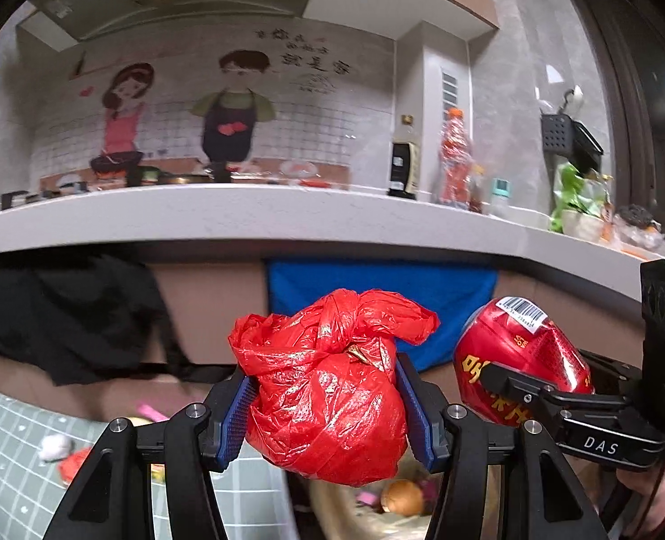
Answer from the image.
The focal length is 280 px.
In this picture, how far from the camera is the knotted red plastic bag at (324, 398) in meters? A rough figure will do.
0.08 m.
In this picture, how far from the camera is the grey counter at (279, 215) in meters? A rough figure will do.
0.26 m.
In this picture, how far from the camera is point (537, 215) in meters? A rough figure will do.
0.55 m.
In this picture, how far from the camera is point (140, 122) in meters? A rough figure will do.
0.62 m.
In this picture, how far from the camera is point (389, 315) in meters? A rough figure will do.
0.12 m.
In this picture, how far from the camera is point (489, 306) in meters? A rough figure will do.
0.17 m.
